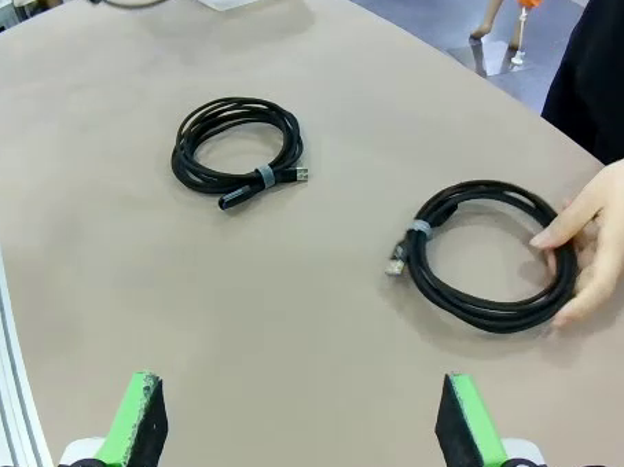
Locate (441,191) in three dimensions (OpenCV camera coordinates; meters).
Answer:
(0.117, -0.038, 0.434)

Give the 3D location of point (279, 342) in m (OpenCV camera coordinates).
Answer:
(-0.024, 0.083, 0.369)

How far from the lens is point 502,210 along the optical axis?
1.464ft

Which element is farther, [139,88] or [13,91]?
[13,91]

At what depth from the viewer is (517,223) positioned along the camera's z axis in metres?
0.436

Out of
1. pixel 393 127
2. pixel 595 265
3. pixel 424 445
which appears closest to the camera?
pixel 424 445

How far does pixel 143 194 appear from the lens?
484mm

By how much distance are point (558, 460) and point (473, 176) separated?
0.930 ft

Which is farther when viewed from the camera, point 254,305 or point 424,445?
point 254,305

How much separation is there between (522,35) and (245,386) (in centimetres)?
281.9

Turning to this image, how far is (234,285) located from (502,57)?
2.492 metres

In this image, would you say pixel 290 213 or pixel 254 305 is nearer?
pixel 254 305

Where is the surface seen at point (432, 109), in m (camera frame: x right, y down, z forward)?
(0.140, -0.144, 0.552)

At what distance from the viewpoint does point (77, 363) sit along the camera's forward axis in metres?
0.360

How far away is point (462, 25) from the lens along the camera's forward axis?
268.4 cm

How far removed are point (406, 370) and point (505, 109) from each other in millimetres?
359

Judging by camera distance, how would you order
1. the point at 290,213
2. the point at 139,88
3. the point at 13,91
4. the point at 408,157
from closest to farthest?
the point at 290,213, the point at 408,157, the point at 139,88, the point at 13,91

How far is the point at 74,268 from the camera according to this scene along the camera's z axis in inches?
16.72

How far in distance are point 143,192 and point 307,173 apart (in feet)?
0.549

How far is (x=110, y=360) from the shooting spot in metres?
0.362

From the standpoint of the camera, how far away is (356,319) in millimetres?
380

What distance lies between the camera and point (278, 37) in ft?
2.247

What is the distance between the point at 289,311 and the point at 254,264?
0.056 m
